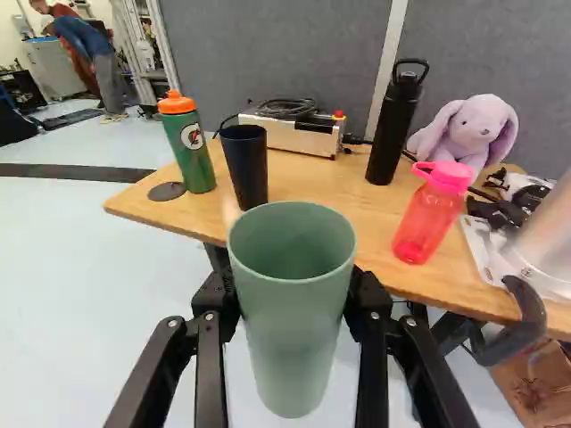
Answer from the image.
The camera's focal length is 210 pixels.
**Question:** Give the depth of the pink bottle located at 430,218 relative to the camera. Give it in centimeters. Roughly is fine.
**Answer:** 30

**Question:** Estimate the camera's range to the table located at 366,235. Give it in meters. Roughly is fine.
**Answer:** 0.41

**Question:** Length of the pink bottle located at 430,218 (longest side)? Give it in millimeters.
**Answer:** 168

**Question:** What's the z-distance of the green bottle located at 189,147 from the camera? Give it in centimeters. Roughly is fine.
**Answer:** 44

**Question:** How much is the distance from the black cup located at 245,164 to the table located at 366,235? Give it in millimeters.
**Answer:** 264

